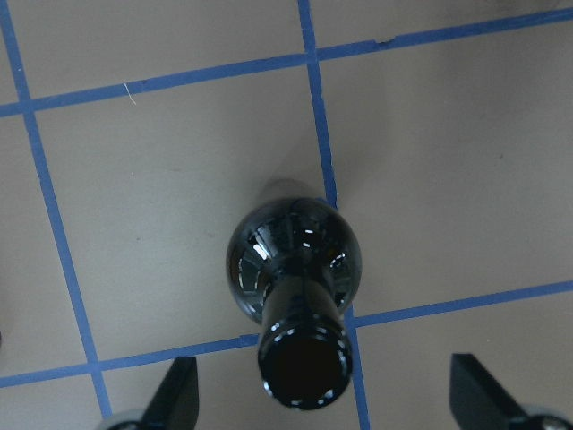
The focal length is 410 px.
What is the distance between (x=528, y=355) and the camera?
39.4 cm

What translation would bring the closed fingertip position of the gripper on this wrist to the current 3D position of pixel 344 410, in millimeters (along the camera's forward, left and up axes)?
(238, -40, -131)

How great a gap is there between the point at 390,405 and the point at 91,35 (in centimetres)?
42.3

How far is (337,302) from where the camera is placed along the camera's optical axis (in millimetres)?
202

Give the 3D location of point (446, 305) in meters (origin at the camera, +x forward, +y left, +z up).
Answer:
(0.383, -0.144, -0.085)

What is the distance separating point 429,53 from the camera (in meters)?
0.344

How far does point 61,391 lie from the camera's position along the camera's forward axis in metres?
0.387

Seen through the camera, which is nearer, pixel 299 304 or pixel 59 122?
pixel 299 304

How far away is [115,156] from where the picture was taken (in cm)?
35.1

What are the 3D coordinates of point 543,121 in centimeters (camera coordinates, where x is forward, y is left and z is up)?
(35.6, -21.8, 8.0)

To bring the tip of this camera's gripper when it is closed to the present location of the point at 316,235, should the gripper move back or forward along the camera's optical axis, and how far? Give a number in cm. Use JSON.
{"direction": "forward", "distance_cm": 4.1}

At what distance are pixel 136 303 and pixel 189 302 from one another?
0.048 meters

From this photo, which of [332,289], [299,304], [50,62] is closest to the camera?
[299,304]

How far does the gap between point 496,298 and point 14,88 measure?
18.04 inches

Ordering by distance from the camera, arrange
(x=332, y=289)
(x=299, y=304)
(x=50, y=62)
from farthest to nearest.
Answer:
1. (x=50, y=62)
2. (x=332, y=289)
3. (x=299, y=304)

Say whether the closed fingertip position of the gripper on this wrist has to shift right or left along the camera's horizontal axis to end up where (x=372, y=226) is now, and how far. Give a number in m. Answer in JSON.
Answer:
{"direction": "right", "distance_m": 0.061}

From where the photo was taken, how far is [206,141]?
351 mm

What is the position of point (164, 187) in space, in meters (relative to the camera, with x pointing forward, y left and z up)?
(0.357, 0.109, 0.023)

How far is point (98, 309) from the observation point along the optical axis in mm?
375

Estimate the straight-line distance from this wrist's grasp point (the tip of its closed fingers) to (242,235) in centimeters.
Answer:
8.2

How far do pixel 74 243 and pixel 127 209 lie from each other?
5.7 centimetres

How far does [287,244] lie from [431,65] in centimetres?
23.4

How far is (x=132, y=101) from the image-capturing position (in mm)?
344

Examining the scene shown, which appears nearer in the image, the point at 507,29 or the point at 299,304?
the point at 299,304

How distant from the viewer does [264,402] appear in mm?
395

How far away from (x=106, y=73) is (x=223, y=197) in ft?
0.455

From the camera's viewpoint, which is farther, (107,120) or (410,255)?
(410,255)
